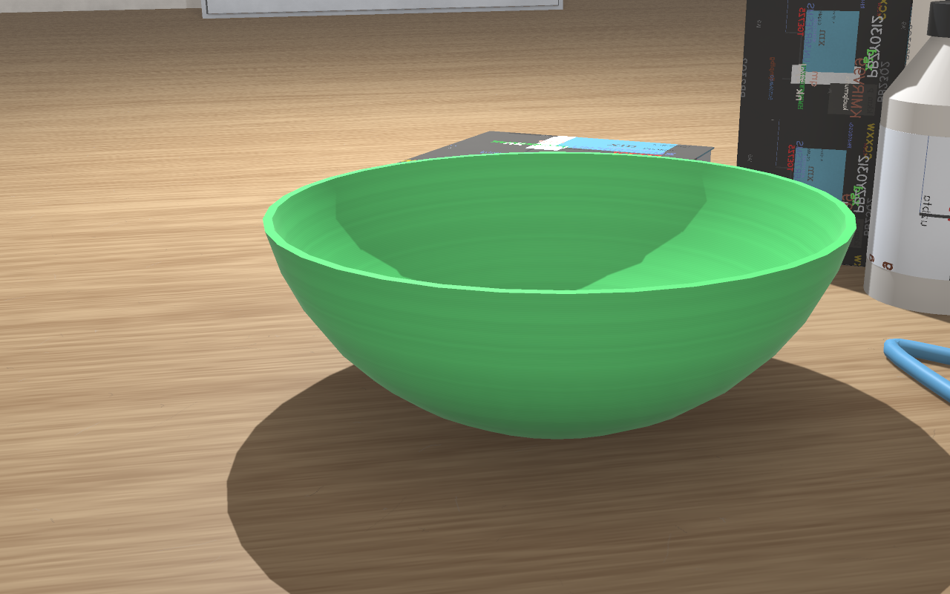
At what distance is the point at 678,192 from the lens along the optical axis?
434mm

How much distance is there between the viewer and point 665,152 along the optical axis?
0.67 m

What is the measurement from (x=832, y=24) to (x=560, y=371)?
0.28m

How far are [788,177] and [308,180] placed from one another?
1.101 ft

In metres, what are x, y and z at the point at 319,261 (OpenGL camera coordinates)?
(-0.044, 0.010, -0.303)

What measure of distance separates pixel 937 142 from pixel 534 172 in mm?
162

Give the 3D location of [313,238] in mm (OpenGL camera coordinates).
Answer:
(-58, 21, -390)

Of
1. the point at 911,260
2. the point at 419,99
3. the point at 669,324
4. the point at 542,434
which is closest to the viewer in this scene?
the point at 669,324

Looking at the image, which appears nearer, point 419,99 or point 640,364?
point 640,364

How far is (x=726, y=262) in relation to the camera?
1.348 ft

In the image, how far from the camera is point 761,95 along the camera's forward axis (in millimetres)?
511

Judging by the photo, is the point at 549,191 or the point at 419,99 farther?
the point at 419,99

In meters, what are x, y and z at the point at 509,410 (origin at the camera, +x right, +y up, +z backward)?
(0.010, -0.032, -0.308)

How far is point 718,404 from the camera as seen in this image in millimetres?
367

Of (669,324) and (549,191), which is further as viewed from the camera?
(549,191)

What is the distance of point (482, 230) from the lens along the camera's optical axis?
0.45 meters

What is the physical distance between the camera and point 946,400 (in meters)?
0.36

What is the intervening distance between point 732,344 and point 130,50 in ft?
5.04

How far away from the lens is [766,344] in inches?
12.16

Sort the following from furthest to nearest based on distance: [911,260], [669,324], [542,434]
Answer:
1. [911,260]
2. [542,434]
3. [669,324]

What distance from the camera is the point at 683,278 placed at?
16.60 inches

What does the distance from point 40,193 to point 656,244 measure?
444 mm

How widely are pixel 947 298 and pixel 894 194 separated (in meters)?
0.05
